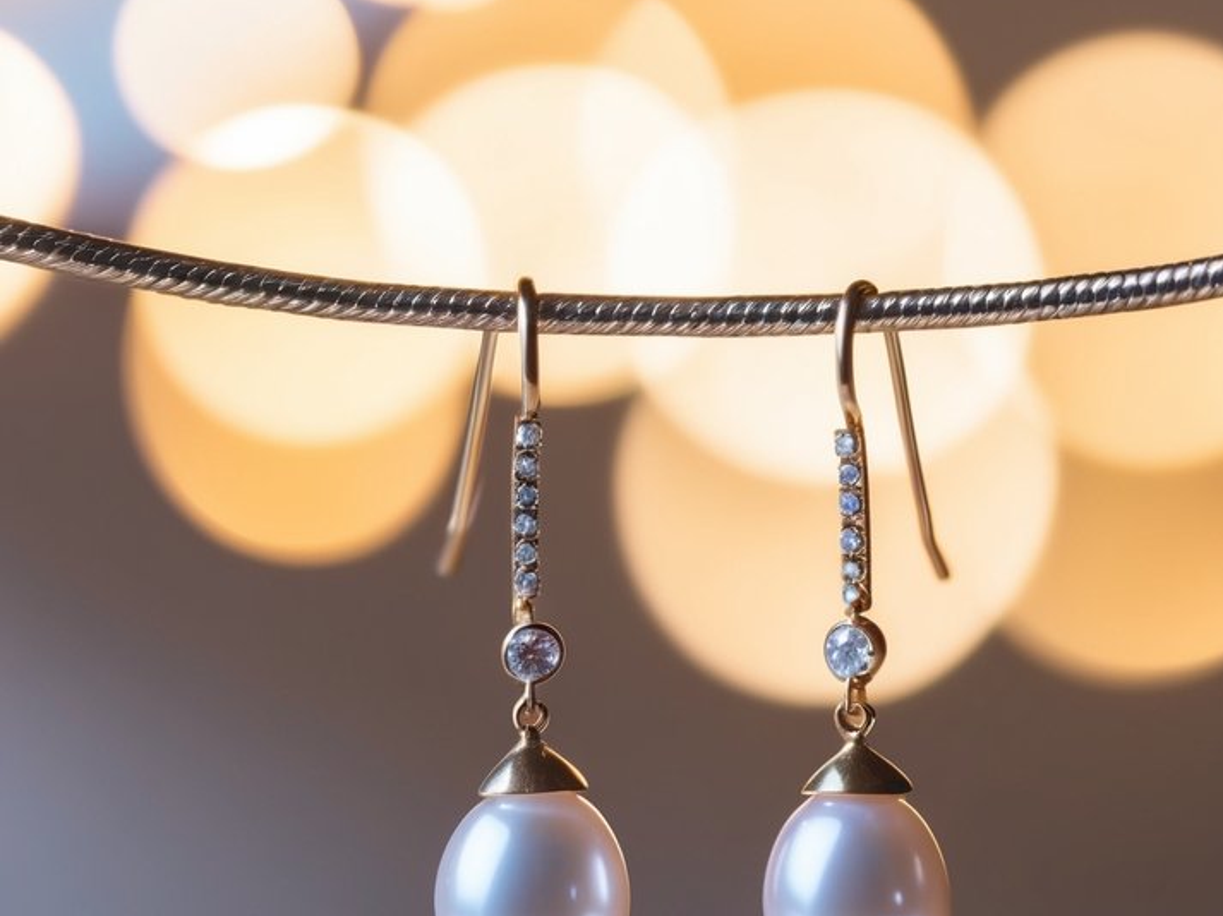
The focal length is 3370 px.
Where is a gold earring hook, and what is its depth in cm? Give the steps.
Pixel: (899, 403)
Opposite edges: (844, 290), (947, 578)
Apparent size = sqrt((947 - 844)^2 + (578 - 290)^2) = 306 px
True size: about 1.6 cm
Distance = focal length * true size / apparent size = 3370 * 1.6 / 306 = 17.6 cm
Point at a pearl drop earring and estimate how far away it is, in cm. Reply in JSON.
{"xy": [858, 800], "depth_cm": 17.2}
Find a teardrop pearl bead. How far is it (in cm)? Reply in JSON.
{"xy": [532, 896], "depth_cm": 17.3}
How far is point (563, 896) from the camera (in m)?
0.173
